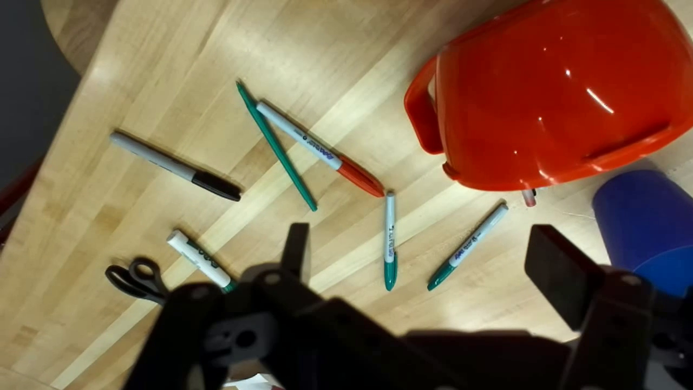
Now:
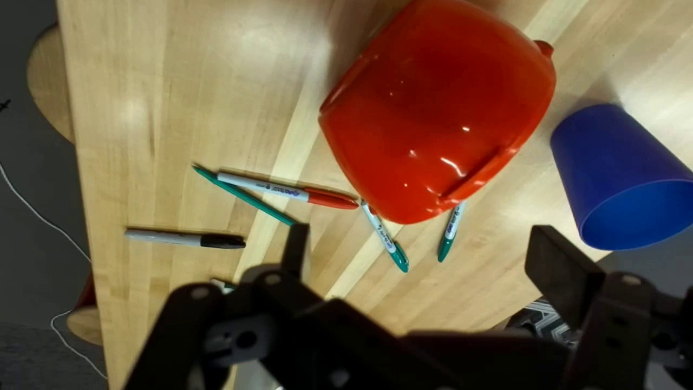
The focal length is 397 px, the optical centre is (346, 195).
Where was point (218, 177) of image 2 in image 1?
[258, 106]
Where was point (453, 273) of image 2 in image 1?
[432, 309]
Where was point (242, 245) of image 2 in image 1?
[236, 198]
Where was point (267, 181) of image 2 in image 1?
[305, 131]
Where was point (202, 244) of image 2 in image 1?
[193, 179]
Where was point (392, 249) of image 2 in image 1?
[390, 258]
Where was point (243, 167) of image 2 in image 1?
[289, 105]
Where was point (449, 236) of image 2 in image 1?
[454, 263]
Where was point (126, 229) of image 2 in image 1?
[113, 132]
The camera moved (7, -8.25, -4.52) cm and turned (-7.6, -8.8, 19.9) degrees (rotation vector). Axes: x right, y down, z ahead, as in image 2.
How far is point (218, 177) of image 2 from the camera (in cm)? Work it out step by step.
Same point in image 1: (258, 106)
Lens distortion: small
With the camera's turn undone = (258, 106) rotated by (7.6, 8.8, -19.9) degrees = (283, 79)
Shift in y = 79 - 177 = -98 px
Pixels from centre = 79 - 195 = -116 px
Depth = (focal length * move down - pixels from centre * move ahead) / shift = (397 * (-8.25) - (-116) * (-4.52)) / (-98) = (-3275.25 - 524.32) / (-98) = -3799.57 / (-98) = 38.8 cm
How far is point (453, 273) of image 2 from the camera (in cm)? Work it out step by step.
Same point in image 1: (432, 309)
Lens distortion: small
With the camera's turn undone = (432, 309) rotated by (7.6, 8.8, -19.9) degrees = (521, 212)
Shift in x = 521 - 453 = 68 px
Pixels from centre = 521 - 346 = 175 px
Depth = (focal length * move right - pixels from centre * move ahead) / shift = (397 * 7 - 175 * (-4.52)) / 68 = (2779 - (-791)) / 68 = 3570 / 68 = 52.5 cm
